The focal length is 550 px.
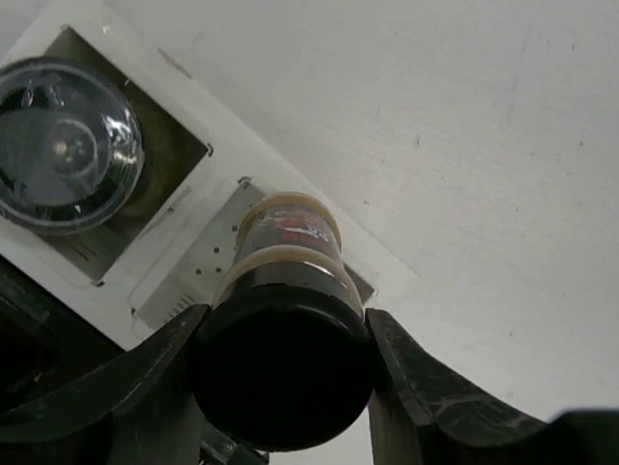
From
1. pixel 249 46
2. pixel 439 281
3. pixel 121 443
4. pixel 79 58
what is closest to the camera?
pixel 121 443

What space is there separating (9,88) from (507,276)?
1.032 ft

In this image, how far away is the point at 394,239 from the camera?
1.205ft

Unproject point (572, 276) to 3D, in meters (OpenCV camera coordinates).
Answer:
(0.184, 0.031, 0.378)

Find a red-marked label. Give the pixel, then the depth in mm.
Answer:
(287, 232), 160 mm

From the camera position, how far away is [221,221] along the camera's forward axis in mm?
228

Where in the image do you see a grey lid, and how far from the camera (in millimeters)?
(54,147), 195 millimeters

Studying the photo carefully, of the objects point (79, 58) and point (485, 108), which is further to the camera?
point (485, 108)

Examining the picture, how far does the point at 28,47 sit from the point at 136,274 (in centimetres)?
9.9

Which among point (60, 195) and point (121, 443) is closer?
point (121, 443)

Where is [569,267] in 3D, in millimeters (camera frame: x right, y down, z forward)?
(181, 24, 377)

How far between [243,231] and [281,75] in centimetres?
19.0

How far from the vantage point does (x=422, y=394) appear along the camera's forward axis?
0.085m

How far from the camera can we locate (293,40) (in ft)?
1.149

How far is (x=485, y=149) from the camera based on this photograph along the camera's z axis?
36.5 centimetres

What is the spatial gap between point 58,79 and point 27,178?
37 mm

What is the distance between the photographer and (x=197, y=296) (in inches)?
9.08

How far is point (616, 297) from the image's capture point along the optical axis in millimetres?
382

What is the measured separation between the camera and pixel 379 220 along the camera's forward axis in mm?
365
